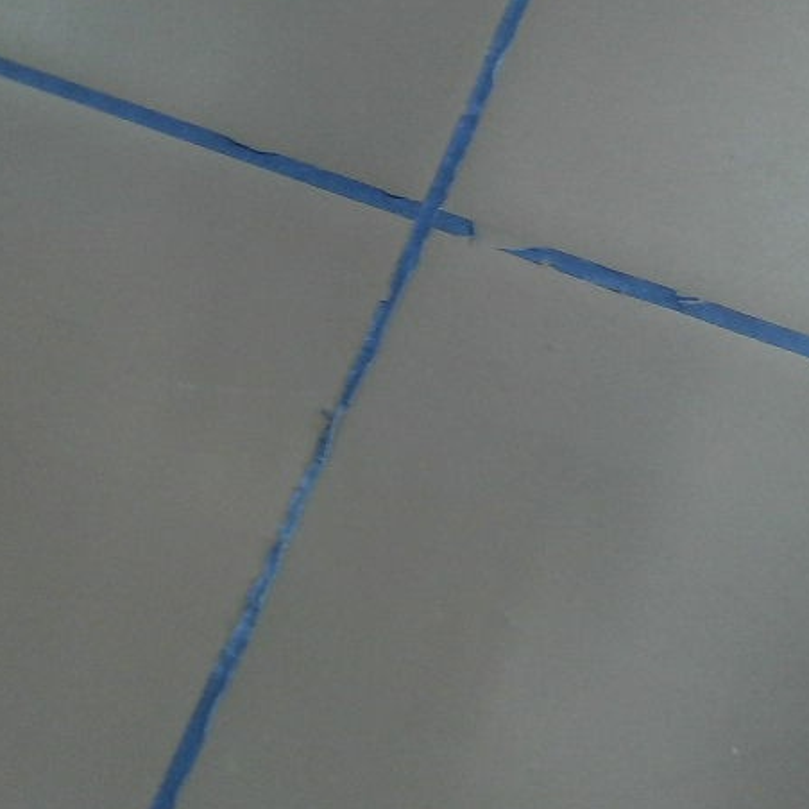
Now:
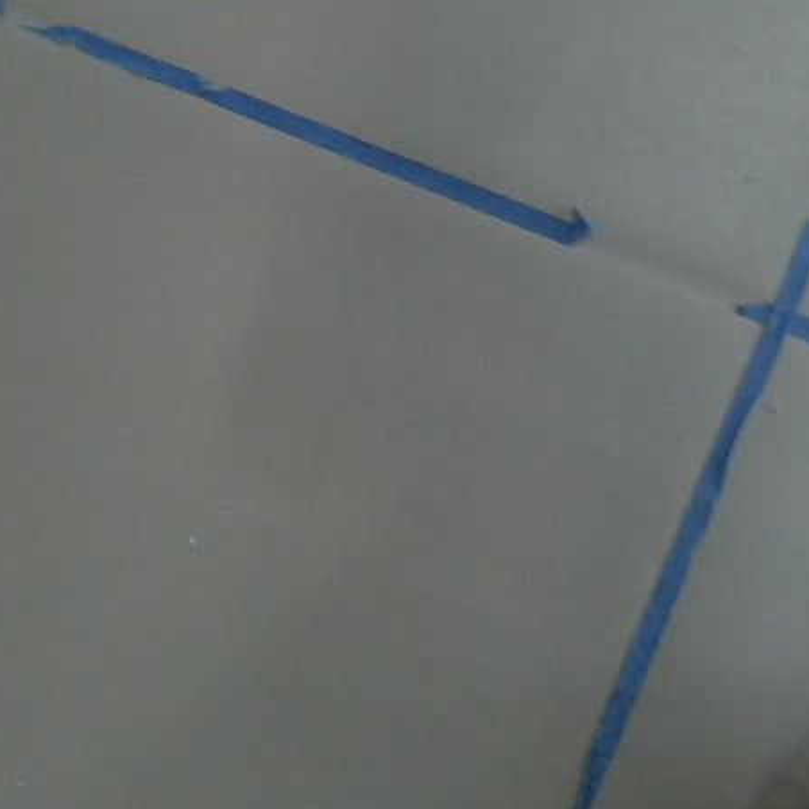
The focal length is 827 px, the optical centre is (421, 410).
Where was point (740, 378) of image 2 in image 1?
out of view
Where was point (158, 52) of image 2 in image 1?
[633, 269]
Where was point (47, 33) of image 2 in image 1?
[522, 254]
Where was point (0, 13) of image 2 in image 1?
[474, 236]
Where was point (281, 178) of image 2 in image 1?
[770, 385]
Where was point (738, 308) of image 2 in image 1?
out of view
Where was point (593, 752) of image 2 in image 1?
out of view
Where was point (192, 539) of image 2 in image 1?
[734, 749]
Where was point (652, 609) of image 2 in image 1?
out of view
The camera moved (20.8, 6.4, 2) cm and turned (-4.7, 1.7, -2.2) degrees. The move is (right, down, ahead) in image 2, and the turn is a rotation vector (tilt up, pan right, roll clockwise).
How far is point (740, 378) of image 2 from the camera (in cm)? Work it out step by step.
Match in image 1: out of view, so can't triangulate
Depth by eye ≈ 33.9 cm
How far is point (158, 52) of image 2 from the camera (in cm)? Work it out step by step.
Match in image 1: (633, 269)
Lens distortion: small
Without the rotation = (633, 269) rotated by (4.7, -1.7, 2.2) degrees = (617, 207)
Shift in x = 617 - 158 = 459 px
Pixels from centre = 617 - 421 = 196 px
Depth = (focal length · move right - pixels from centre · move ahead) / shift = (827 · 20.8 - 196 · 2) / 459 = (17201.6 - 392) / 459 = 16809.6 / 459 = 36.6 cm
